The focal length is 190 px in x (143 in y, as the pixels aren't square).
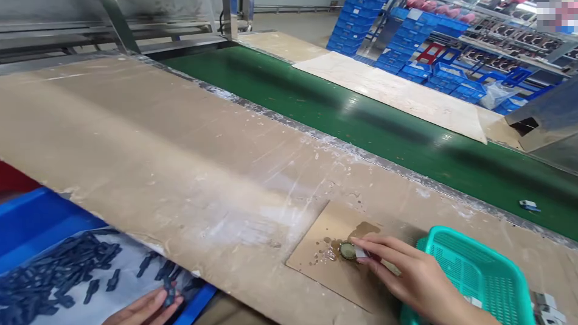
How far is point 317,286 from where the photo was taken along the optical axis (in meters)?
0.276

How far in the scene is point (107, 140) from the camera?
1.197 feet

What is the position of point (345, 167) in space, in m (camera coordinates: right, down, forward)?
(0.130, 0.014, 0.439)

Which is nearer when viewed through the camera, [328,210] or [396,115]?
[328,210]

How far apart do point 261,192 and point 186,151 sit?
0.183 metres

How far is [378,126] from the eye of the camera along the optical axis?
58.6 cm

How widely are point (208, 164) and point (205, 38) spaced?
794mm

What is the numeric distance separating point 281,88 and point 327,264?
2.157ft

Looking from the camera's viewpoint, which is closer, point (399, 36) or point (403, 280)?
point (403, 280)

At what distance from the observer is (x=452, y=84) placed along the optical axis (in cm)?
271.1

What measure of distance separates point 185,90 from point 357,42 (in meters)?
3.072

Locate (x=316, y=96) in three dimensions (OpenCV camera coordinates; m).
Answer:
(0.093, -0.297, 0.640)

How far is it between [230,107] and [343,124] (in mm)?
317

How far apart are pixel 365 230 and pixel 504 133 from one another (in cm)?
93.0

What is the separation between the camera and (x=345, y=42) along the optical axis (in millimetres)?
2545

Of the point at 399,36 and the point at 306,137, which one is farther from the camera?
the point at 399,36

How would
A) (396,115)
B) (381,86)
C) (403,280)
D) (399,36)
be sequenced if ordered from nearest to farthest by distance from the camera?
1. (403,280)
2. (396,115)
3. (381,86)
4. (399,36)

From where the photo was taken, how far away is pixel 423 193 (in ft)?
1.426

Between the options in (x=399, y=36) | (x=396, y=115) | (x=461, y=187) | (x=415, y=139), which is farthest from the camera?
(x=399, y=36)

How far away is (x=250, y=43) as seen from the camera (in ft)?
2.698

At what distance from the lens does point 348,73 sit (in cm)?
81.9

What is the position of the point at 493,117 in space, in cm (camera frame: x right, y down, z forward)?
(98.6, -28.5, 88.0)

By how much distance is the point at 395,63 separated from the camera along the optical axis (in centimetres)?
259.2
